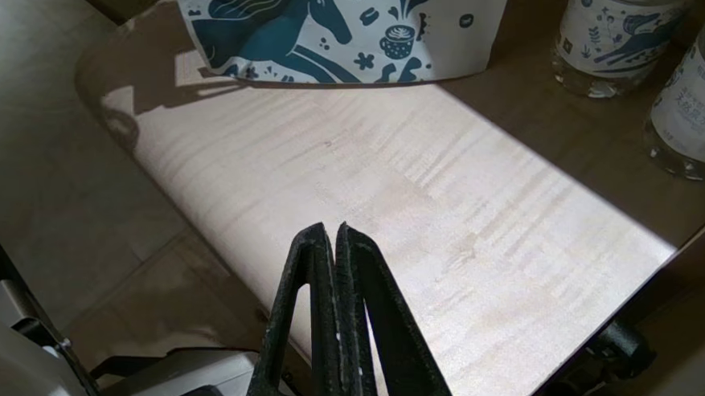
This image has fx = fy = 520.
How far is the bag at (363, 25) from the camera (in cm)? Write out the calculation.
Real span ≈ 22.8 cm
Edges: (186, 25), (498, 25)
Span in the image = 498 - 186 = 312 px
Depth = focal length · real span / span in the image = 520 · 22.8 / 312 = 38.0 cm
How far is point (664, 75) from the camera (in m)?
0.376
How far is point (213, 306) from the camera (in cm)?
122.2
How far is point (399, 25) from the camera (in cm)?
36.8
